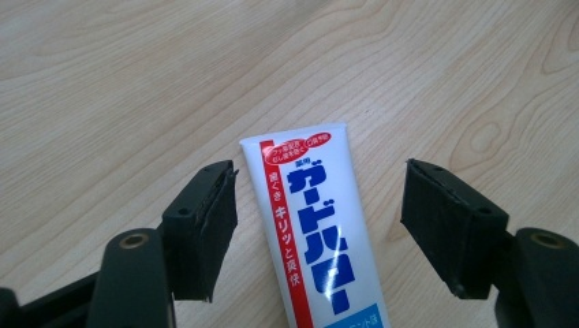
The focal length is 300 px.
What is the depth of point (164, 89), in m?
0.19
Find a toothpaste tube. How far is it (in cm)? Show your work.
Position in the image: (298, 159)
Endpoints: (270, 243), (363, 222)
Size in the image = √((363 − 270)² + (243 − 222)²) = 95 px
Physical size ≈ 4.7 cm
Distance = focal length × physical size ÷ size in the image = 300 × 4.7 ÷ 95 = 14.8 cm
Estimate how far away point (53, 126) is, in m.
0.18
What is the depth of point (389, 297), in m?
0.15
